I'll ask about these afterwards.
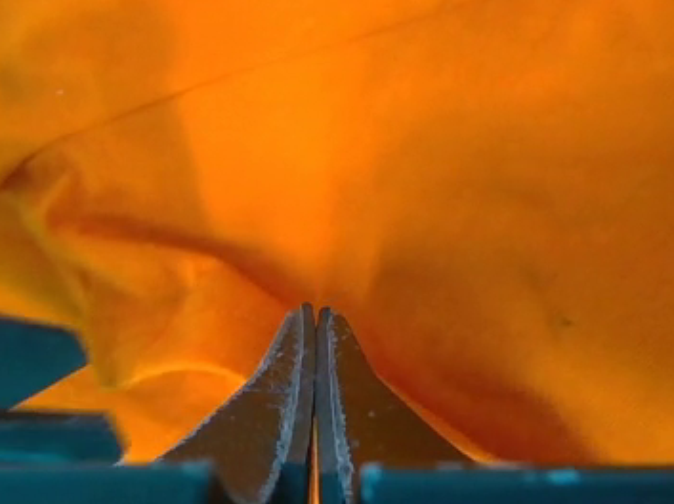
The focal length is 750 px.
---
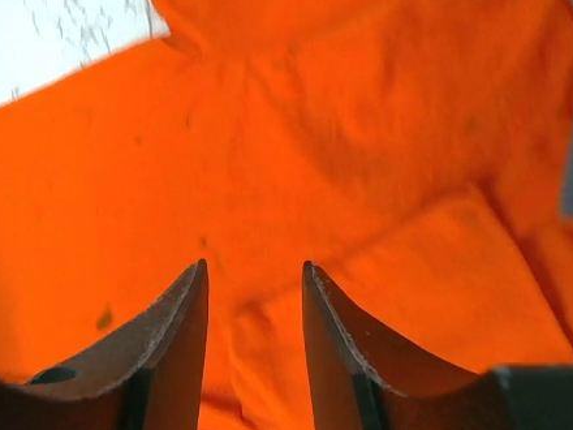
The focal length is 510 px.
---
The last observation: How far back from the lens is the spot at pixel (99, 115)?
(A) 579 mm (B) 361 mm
B
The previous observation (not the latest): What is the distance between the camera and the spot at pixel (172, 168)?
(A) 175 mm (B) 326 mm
A
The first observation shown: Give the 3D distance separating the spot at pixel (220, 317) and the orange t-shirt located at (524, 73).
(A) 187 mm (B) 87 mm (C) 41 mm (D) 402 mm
B
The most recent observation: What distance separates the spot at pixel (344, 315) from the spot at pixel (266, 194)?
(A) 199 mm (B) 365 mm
A
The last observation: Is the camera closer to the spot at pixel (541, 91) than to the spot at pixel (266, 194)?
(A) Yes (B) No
A
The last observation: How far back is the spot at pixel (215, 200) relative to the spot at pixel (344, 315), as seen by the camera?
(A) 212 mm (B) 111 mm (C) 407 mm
A
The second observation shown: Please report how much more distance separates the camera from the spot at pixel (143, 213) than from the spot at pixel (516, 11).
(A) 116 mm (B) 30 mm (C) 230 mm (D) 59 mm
A
